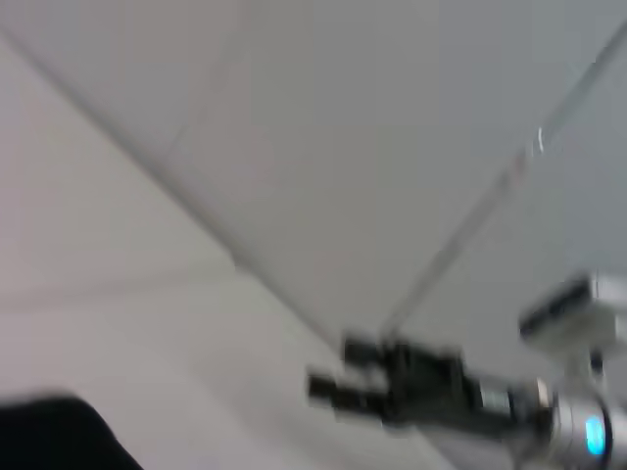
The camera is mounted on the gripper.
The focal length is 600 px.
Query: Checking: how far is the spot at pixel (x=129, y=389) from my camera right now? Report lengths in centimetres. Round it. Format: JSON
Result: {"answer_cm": 42}
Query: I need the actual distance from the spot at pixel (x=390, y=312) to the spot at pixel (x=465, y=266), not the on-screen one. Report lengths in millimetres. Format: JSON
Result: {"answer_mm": 104}
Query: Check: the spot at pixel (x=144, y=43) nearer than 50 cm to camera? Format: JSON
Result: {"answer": false}
